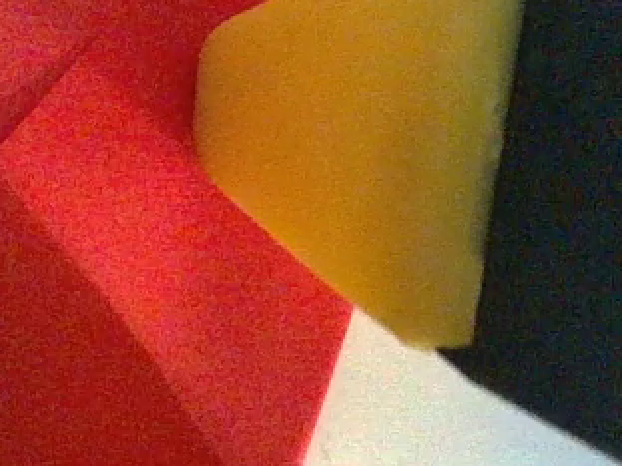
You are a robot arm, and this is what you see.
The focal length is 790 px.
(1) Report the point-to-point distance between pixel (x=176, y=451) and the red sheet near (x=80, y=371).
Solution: 1.5 cm.
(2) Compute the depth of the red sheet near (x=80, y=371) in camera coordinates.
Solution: 7.8 cm.
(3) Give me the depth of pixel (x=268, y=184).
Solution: 7.1 cm.
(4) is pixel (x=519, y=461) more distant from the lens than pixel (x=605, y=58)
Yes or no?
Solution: Yes.
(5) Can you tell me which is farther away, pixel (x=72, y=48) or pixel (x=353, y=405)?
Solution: Pixel (x=353, y=405).
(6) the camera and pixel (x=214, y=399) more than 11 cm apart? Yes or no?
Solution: No.
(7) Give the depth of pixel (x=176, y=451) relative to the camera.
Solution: 8.4 cm.
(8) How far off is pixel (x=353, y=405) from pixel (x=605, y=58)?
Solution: 6.3 cm.
